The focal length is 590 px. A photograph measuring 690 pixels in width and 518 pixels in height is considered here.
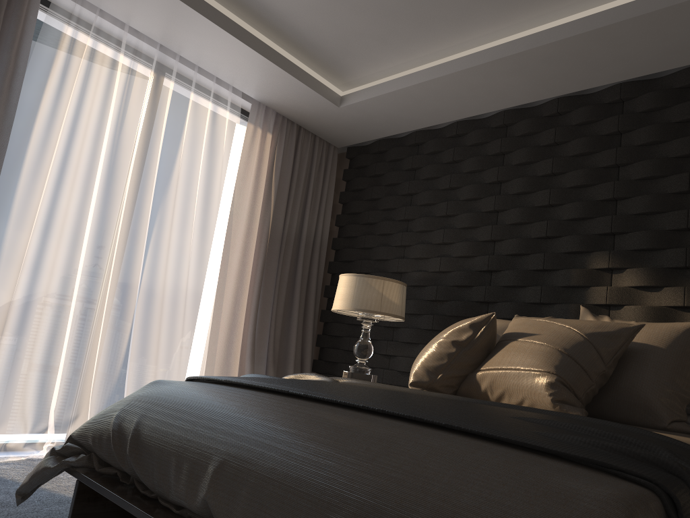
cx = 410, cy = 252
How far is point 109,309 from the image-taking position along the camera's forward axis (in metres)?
3.54

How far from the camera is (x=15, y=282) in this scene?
3.05 meters

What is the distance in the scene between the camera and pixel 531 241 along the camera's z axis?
361cm

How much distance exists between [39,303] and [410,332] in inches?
86.4

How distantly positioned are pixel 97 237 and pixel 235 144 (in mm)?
1207

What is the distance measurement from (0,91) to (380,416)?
2.73 m

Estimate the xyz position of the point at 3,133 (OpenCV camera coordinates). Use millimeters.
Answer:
(-2044, -599, 2981)

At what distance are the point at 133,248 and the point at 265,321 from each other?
43.9 inches

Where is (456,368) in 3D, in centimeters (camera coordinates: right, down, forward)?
(19, 47, 244)

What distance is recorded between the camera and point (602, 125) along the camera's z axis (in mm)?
3468

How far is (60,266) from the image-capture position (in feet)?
10.7

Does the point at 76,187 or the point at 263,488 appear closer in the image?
the point at 263,488

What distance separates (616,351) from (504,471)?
1.32m

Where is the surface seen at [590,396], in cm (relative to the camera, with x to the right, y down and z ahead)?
(68, 54, 222)

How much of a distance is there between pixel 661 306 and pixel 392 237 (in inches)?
80.9

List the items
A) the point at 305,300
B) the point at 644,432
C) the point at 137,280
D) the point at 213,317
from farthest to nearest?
the point at 305,300 > the point at 213,317 > the point at 137,280 > the point at 644,432

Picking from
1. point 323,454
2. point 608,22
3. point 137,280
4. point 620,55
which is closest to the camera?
point 323,454

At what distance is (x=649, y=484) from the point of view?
1.08 meters

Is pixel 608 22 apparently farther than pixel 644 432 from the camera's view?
Yes

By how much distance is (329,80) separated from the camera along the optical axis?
430cm

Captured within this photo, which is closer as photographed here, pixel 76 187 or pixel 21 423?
pixel 21 423

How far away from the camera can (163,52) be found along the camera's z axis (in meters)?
3.78

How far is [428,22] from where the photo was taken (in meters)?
3.43
